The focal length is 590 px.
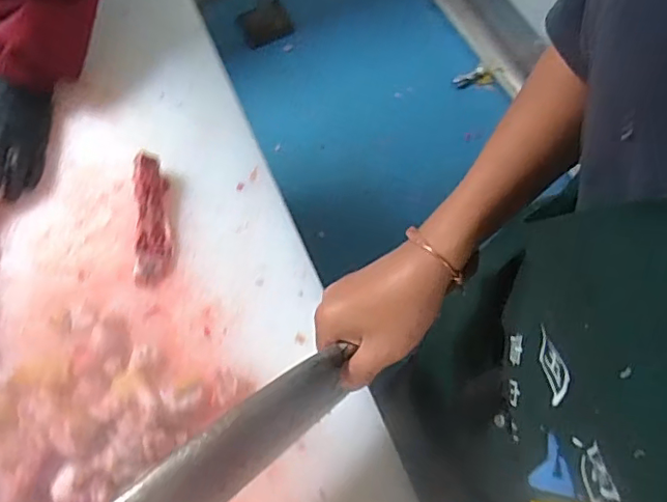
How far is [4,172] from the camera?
2.113ft

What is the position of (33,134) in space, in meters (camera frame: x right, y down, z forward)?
(-0.335, -0.130, 0.660)

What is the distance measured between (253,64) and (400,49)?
18.22 inches

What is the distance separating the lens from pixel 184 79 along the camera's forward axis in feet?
2.287

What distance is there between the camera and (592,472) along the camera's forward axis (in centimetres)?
26.2

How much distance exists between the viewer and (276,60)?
1729 mm

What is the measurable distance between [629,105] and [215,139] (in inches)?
20.44

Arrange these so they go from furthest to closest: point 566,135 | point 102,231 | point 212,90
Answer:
point 212,90
point 102,231
point 566,135

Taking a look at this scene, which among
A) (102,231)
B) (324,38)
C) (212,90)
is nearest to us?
(102,231)

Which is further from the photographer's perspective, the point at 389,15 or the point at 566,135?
the point at 389,15

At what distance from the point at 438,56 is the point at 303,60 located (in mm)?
425

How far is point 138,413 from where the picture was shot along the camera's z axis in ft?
1.817

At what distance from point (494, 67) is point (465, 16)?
0.173 meters

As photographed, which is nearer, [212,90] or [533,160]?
[533,160]

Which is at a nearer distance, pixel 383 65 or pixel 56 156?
pixel 56 156

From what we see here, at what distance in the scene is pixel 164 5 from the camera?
736 millimetres

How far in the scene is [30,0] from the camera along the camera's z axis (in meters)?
0.626

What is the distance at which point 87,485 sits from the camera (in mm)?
532

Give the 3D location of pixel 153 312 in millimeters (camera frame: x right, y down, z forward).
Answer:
(-184, 63, 604)

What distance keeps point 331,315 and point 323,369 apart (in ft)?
0.137

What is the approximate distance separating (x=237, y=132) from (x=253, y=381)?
0.291 meters

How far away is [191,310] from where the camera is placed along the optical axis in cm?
60.8

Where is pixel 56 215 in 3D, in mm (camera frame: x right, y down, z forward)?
(-304, -39, 647)
